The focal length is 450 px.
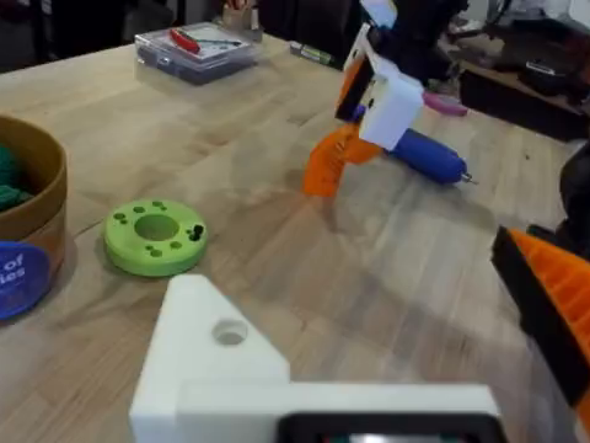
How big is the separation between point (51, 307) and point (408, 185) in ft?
1.464

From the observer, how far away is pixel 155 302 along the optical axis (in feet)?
1.141

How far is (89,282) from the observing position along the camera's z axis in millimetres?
348

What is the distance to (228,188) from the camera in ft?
1.639

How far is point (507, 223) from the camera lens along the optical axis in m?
0.578

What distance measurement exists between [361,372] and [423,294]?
0.123 m

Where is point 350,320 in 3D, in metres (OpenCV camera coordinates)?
(0.048, 0.084, 0.381)

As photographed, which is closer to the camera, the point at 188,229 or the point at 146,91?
the point at 188,229

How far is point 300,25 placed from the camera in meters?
1.819

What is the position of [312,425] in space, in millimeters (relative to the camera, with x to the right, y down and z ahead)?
(3, 36, 79)

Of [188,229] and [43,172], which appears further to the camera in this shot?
[188,229]

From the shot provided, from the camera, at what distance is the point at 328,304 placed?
390mm

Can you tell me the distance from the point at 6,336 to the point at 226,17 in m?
0.832

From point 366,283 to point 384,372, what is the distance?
97 mm

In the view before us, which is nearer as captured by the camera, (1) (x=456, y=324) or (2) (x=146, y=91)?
(1) (x=456, y=324)

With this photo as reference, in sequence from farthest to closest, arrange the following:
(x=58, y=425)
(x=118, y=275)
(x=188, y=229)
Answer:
(x=188, y=229) > (x=118, y=275) > (x=58, y=425)

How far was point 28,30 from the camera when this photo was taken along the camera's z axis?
307.7 centimetres

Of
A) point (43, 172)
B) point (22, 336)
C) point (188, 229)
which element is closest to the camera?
point (22, 336)

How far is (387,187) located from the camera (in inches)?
23.04

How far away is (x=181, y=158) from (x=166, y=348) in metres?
0.451

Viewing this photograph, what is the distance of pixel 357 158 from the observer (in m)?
0.458

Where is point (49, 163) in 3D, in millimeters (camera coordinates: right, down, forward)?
(-178, -42, 322)

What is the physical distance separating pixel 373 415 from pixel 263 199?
1.396ft
